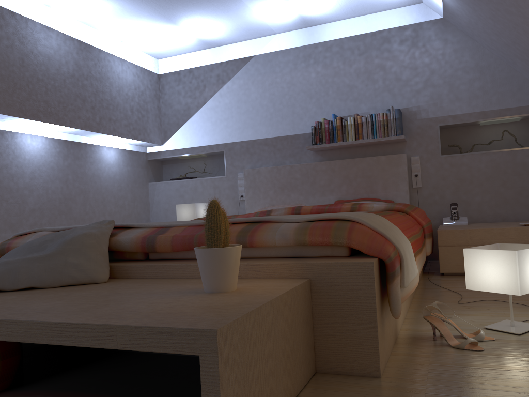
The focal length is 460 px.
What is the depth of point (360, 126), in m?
4.273
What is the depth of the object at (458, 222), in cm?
393.0
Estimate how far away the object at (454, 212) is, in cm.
395.0
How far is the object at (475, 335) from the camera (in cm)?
178.7
